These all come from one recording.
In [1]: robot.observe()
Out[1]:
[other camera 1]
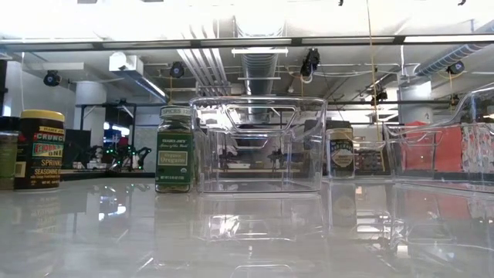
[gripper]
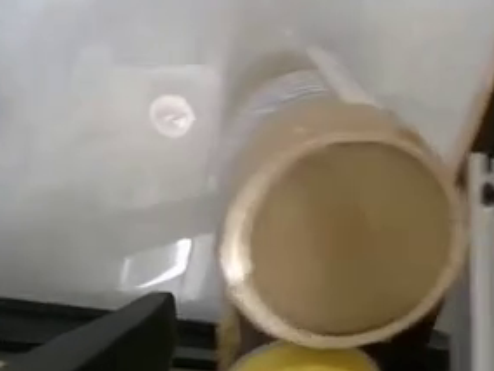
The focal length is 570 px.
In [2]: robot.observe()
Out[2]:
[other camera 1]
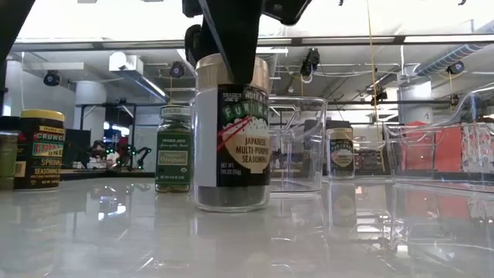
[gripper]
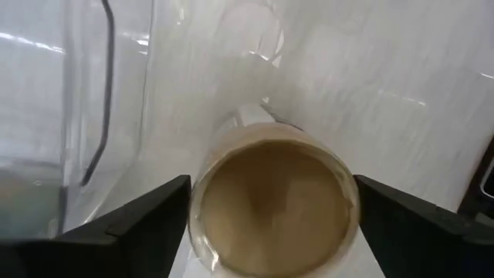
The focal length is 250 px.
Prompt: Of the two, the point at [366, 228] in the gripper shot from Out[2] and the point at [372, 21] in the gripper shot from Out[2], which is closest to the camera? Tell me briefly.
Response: That's the point at [366, 228] in the gripper shot from Out[2].

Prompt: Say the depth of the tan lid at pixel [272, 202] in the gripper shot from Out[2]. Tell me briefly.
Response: 92 millimeters.

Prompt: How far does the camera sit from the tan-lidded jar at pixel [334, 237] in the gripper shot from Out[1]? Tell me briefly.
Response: Roughly 127 millimeters.

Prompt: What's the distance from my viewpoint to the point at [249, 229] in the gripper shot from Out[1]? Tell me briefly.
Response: That's 126 millimeters.

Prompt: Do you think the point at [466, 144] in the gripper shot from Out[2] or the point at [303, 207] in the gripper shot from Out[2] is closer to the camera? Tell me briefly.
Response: The closer one is the point at [303, 207] in the gripper shot from Out[2].

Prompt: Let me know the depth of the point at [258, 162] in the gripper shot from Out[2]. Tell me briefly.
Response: Close to 87 millimeters.

